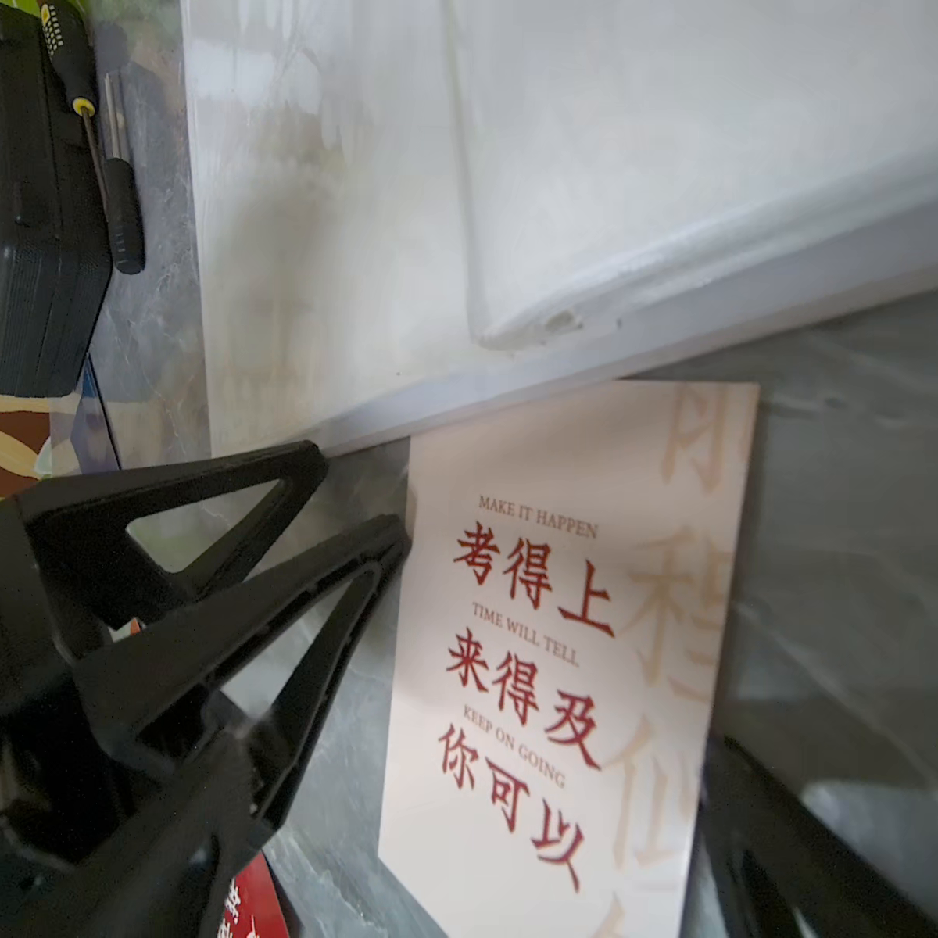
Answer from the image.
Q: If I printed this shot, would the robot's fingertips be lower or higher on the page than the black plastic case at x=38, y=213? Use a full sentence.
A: In the shot, the robot's fingertips appear lower than the black plastic case at x=38, y=213.
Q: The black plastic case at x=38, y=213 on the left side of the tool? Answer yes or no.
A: yes
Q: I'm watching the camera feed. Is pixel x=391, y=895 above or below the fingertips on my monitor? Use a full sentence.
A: In the picture, pixel x=391, y=895 is below the fingertips.
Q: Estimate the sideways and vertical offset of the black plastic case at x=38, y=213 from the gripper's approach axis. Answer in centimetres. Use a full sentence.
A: Aligning the claw with the black plastic case at x=38, y=213 in the gripper frame takes 29.8 centimeters to the left and 7.3 centimeters up.
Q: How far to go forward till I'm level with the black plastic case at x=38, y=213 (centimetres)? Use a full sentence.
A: The remaining forward travel before the fingers are even with the black plastic case at x=38, y=213 is 32.8 centimeters.
